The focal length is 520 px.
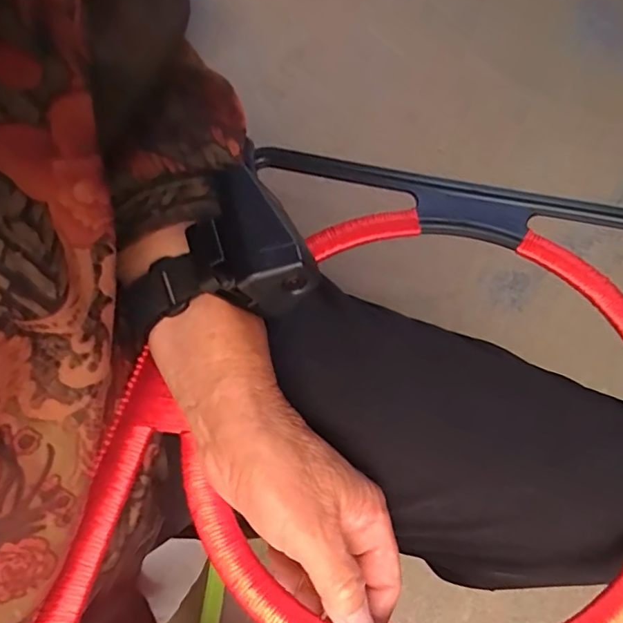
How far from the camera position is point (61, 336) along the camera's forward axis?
8.71 inches

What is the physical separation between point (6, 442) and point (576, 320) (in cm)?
83.1

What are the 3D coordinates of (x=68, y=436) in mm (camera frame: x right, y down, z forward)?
(-101, 55, 234)

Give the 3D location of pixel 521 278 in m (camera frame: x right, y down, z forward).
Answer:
(0.369, -0.057, 0.889)

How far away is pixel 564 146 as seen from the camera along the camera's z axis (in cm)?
146.4

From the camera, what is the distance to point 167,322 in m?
0.270

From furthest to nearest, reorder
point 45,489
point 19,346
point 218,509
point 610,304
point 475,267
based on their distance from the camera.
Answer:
point 475,267 → point 610,304 → point 218,509 → point 45,489 → point 19,346

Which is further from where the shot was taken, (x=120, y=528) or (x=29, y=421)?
(x=120, y=528)

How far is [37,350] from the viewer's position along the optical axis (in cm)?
21.7

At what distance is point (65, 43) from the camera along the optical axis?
20.4 cm

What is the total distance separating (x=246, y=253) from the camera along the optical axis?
9.33 inches

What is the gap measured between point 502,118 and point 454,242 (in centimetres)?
85.0

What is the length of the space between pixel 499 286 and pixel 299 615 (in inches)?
29.25

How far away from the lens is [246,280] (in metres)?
0.231

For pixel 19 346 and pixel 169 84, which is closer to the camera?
pixel 19 346

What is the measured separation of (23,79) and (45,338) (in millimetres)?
88

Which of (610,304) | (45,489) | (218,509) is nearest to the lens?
(45,489)

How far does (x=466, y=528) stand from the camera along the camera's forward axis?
0.265m

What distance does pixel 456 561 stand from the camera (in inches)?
11.74

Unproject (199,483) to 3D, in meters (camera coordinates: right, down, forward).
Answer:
(-0.056, 0.090, 0.272)

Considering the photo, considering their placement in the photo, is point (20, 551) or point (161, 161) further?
point (161, 161)

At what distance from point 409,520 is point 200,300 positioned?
16.1 centimetres

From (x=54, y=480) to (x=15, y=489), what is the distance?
1.4 centimetres
